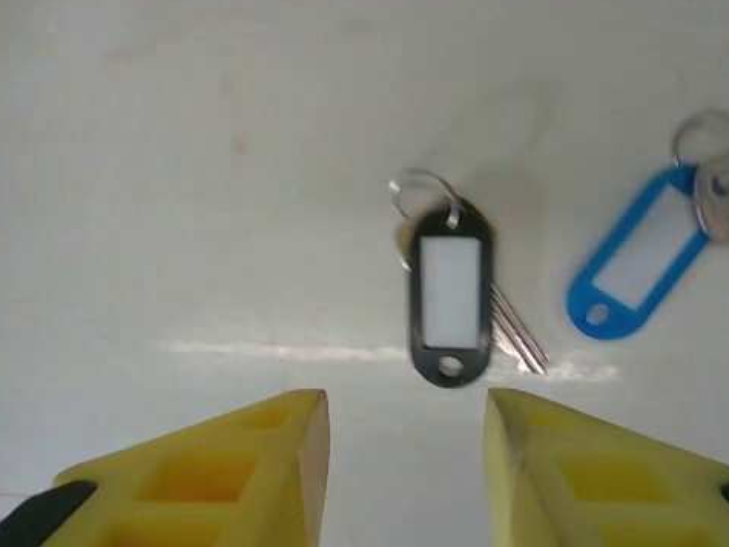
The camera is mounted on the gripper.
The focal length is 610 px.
To pass between the blue key @ [643, 254] and the black key @ [450, 285] without going around either, which side of the black key @ [450, 285] should the fingers skim past, left or right?
right
Counting objects from the left edge of the photo, would the blue key @ [643, 254] be counted before the black key @ [450, 285]?
no
